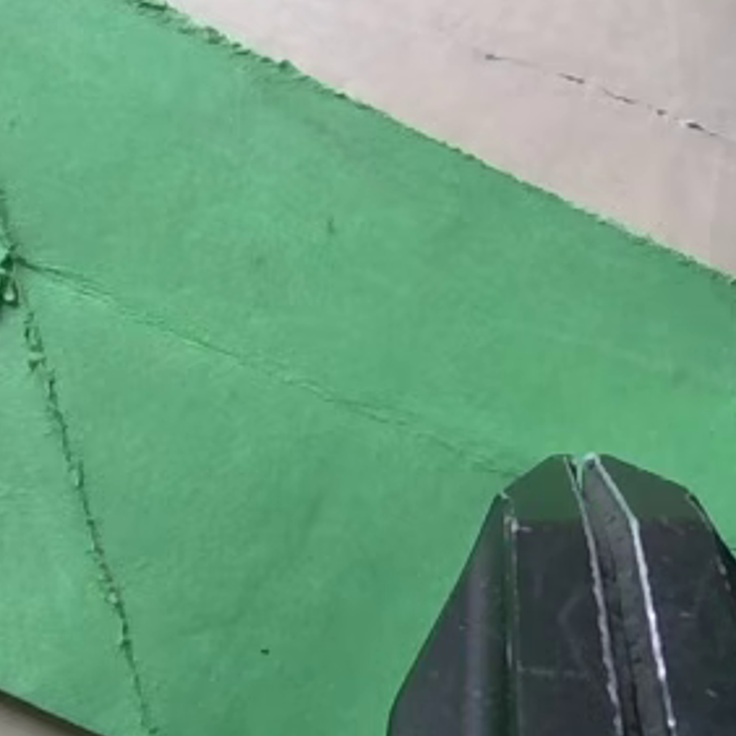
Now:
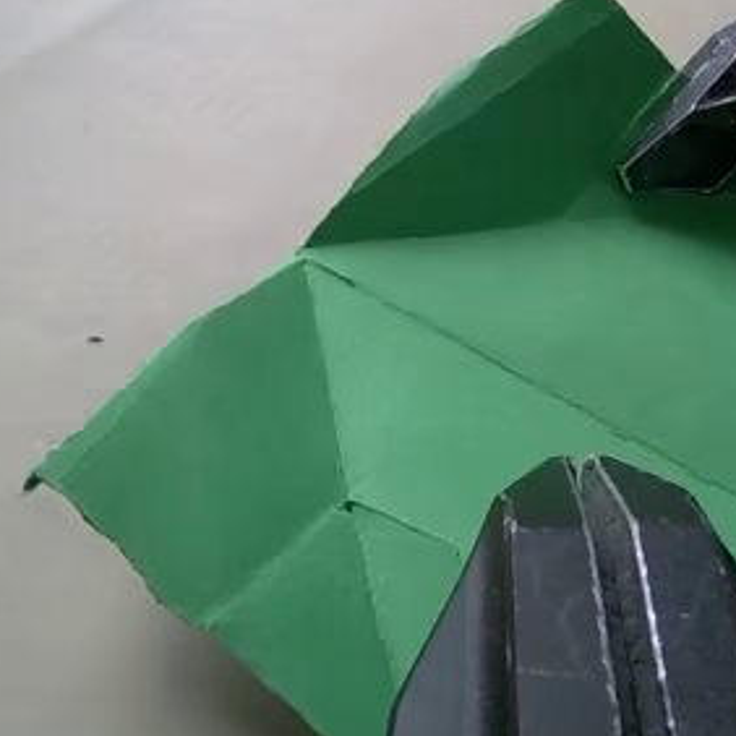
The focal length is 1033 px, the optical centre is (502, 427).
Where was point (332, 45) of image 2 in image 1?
out of view
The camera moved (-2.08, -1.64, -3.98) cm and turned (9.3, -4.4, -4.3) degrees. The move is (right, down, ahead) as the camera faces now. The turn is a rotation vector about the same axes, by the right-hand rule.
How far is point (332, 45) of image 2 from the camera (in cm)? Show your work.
Match in image 1: out of view, so can't triangulate
Estimated depth ≈ 20.8 cm
